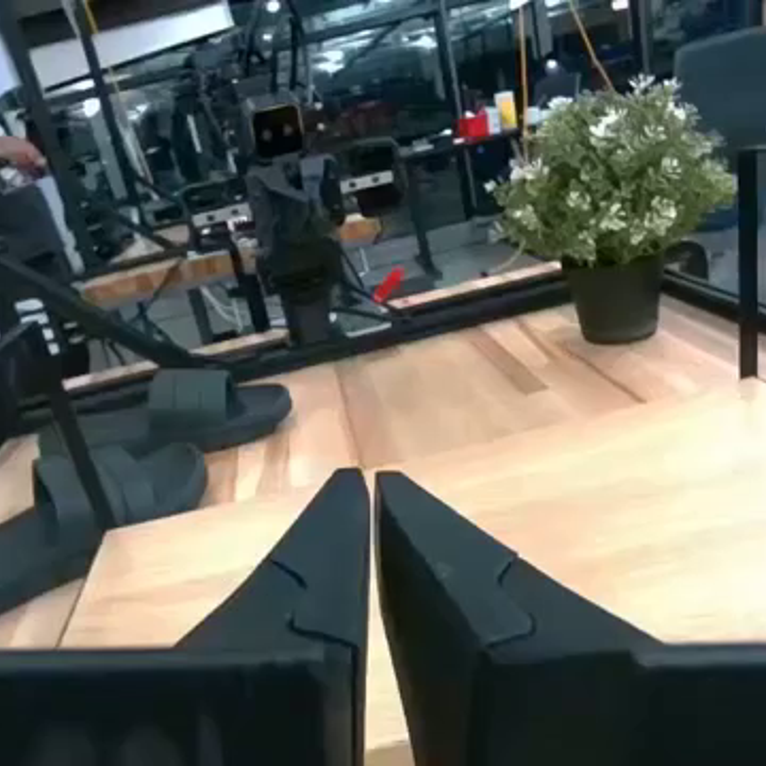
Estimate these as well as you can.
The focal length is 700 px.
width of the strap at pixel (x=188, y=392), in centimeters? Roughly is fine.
Maybe 7 cm.
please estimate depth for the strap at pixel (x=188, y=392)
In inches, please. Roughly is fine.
Close to 25 in.
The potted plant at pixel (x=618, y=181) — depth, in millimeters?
Depth: 551 mm.
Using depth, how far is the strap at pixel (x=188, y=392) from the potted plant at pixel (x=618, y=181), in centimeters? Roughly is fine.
About 40 cm, straight-line.
